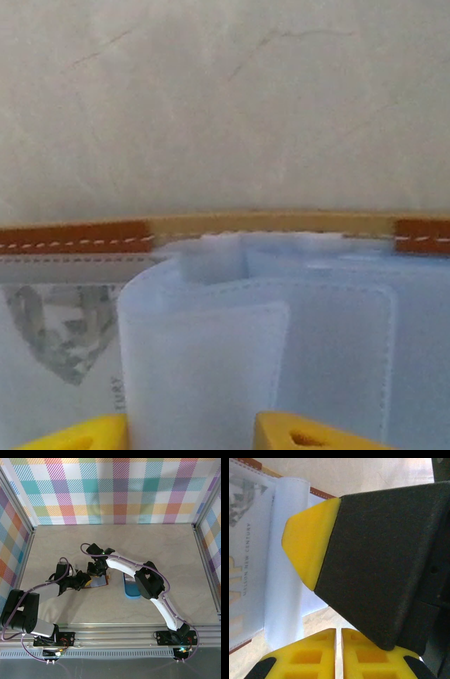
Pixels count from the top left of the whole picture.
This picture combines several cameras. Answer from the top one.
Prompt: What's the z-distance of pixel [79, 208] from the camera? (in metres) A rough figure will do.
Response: I'd estimate 0.12 metres.

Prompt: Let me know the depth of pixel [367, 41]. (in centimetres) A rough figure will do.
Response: Roughly 9 centimetres from the viewpoint.

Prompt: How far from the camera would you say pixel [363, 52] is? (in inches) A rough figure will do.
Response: It's 3 inches away.

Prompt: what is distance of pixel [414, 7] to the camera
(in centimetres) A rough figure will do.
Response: Maybe 8 centimetres.

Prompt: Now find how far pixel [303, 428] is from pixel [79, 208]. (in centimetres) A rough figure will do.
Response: About 6 centimetres, straight-line.

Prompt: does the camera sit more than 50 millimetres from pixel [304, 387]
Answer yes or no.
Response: yes

